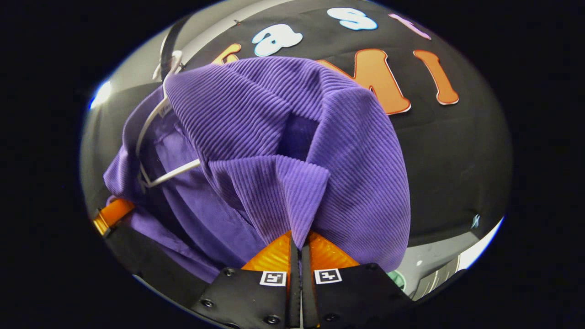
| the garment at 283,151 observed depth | 0.106 m. |
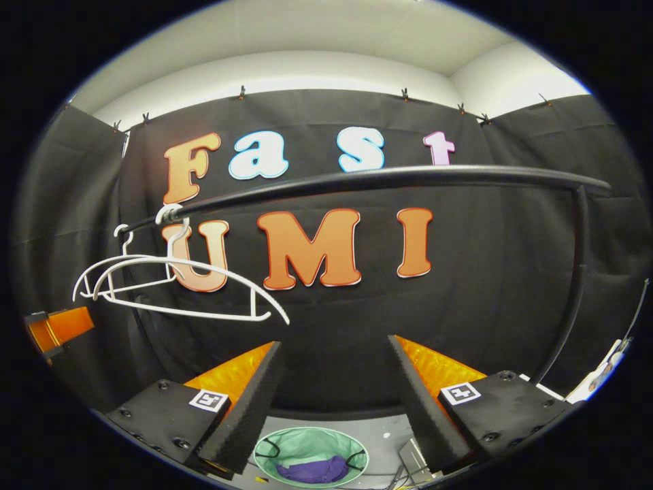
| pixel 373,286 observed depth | 0.834 m. |
